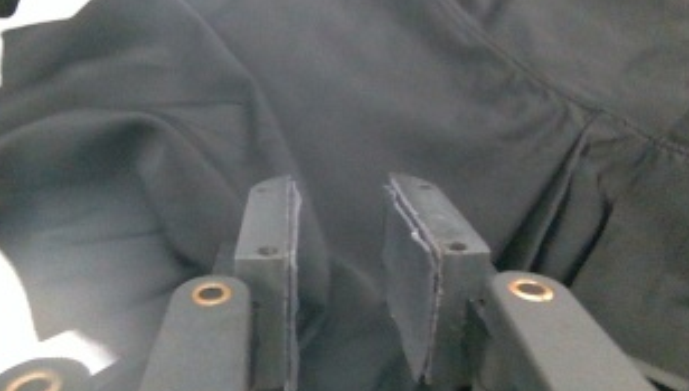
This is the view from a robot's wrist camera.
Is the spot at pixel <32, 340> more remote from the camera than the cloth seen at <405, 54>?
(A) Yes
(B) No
B
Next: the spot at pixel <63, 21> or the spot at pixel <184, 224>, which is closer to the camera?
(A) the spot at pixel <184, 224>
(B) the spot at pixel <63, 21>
A
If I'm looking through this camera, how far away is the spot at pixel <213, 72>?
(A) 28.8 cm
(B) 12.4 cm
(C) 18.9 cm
C
